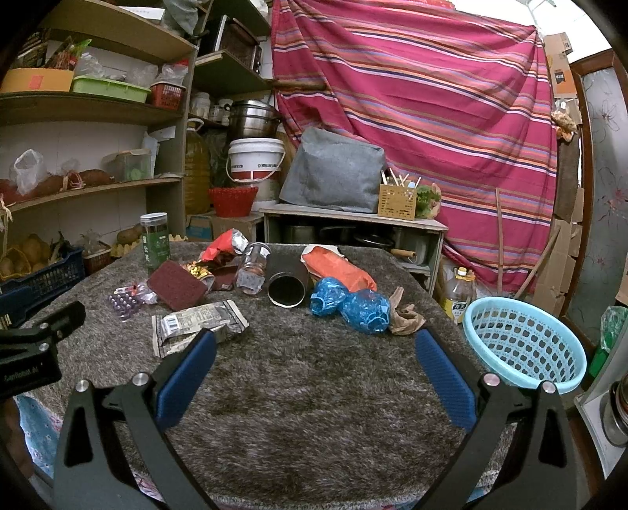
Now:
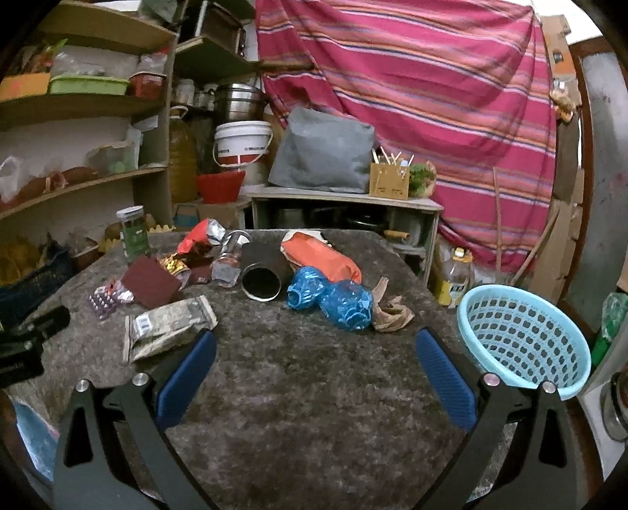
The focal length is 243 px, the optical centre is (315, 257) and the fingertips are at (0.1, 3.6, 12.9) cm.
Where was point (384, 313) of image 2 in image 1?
[401, 318]
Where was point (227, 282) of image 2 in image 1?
[251, 289]
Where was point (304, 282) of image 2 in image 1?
[327, 291]
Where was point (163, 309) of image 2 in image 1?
[191, 311]
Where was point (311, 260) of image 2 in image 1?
[330, 272]
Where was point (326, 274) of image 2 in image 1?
[345, 285]
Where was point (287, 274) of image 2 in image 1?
[309, 283]
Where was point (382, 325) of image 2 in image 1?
[399, 328]
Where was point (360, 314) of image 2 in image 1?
[380, 318]
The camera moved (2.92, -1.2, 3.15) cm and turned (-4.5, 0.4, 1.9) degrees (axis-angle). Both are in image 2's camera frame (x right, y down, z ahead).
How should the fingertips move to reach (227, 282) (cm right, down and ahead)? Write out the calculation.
Match in image 1: (251, 289)
Lens distortion: too large to triangulate
Estimated depth ≈ 35.1 cm
Right of the camera ≈ -13.3 cm
Down from the camera ≈ 3.8 cm
Offset = (right, down, depth) − fingertips = (-13.3, 3.8, 35.1) − (0.1, 3.6, 12.9) = (-13.4, 0.2, 22.2) cm
Between the fingers? no
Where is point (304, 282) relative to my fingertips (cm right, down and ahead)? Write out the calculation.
Match in image 1: (327, 291)
Lens distortion: small
Corrected for the turn = (327, 291) rotated by (4.5, -0.4, -1.9) degrees = (326, 271)
Disparity in x = 326 − 304 = 22 px
Pixels from centre = 326 − 315 = 11 px
Depth = (focal length × move right − pixels from centre × move ahead) / disparity = (243 × 2.92 − 11 × 3.15) / 22 = (709.56 − 34.65) / 22 = 674.91 / 22 = 30.7 cm
Right of the camera = (x − centre x) × depth / focal length = (304 − 315) × 30.7 / 243 = -1.4 cm
Down from the camera = (y − centre y) × depth / focal length = (282 − 257) × 30.7 / 243 = 3.2 cm
Offset = (right, down, depth) − fingertips = (-1.4, 3.2, 30.7) − (0.1, 3.6, 12.9) = (-1.5, -0.4, 17.8) cm
Between the fingers? no
